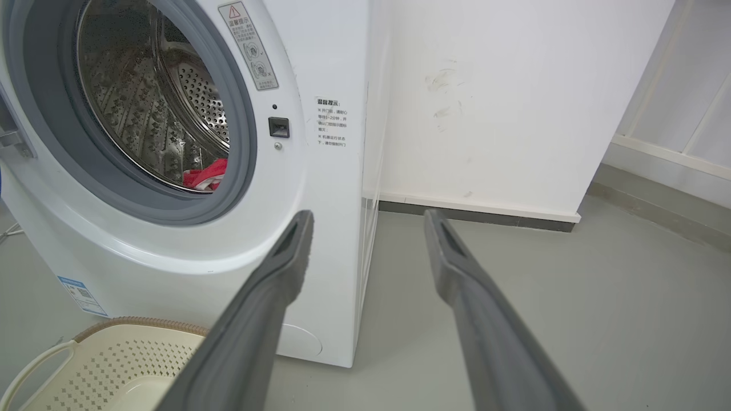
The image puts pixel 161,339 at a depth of 476 millimeters.
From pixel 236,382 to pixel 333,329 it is 460 millimeters.
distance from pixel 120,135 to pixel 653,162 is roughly 1805 millimeters
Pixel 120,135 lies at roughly 587 millimeters from the camera.
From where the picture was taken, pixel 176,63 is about 694 millimeters away.
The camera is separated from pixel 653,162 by 1111 millimeters.
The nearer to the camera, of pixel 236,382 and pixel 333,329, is pixel 236,382.
